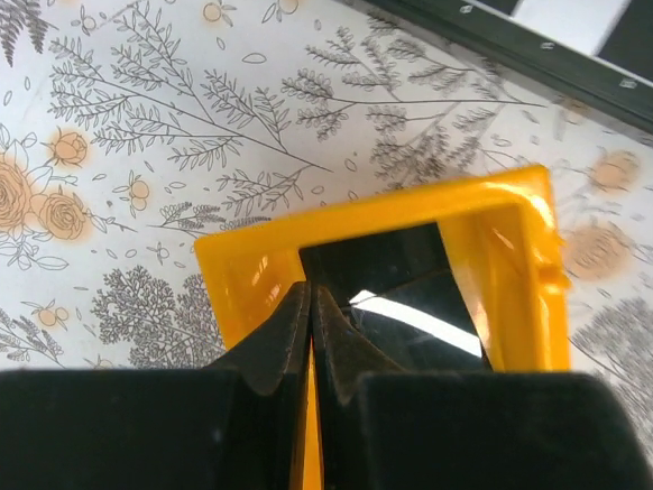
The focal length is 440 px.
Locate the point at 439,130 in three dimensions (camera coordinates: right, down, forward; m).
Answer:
(0.053, -0.054, 0.209)

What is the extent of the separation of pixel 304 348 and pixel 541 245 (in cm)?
9.3

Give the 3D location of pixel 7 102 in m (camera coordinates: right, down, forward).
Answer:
(-0.174, -0.078, 0.233)

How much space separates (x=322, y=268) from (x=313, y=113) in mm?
78

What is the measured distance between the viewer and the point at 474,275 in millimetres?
218

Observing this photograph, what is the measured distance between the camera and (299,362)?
8.5cm

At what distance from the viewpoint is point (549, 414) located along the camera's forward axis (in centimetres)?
3.3

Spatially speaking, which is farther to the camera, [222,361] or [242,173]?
[242,173]

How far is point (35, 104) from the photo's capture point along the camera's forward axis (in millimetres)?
231

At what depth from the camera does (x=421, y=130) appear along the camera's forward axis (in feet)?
0.688

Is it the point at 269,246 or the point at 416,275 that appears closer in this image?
the point at 269,246

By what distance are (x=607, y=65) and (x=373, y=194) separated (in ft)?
0.360

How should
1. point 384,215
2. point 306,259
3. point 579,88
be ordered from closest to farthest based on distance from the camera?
point 384,215 < point 579,88 < point 306,259

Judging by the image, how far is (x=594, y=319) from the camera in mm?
222

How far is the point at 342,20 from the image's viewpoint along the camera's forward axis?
201mm

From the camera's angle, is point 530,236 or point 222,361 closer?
point 222,361

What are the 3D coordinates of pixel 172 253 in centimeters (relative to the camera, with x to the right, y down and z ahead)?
(-8.6, 0.5, 24.2)

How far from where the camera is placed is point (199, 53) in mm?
213

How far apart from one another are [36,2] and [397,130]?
0.195m

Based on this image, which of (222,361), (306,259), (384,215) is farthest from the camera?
(306,259)

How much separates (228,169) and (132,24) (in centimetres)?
8.5

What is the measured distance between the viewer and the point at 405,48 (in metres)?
0.201

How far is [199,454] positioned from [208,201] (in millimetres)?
213
